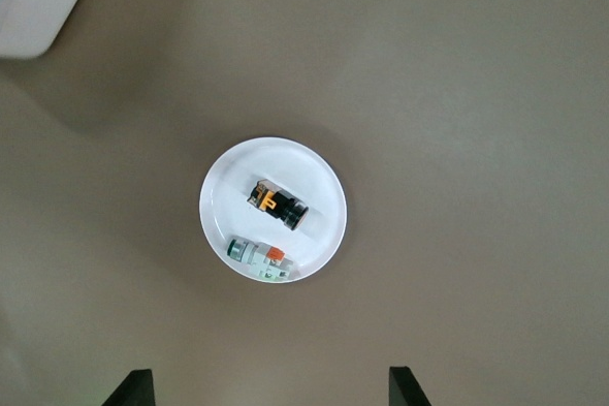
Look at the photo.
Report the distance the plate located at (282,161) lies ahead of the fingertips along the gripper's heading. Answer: 33 cm
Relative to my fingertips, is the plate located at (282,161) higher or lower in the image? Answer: higher
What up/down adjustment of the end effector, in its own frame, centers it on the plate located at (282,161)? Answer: 10 cm up
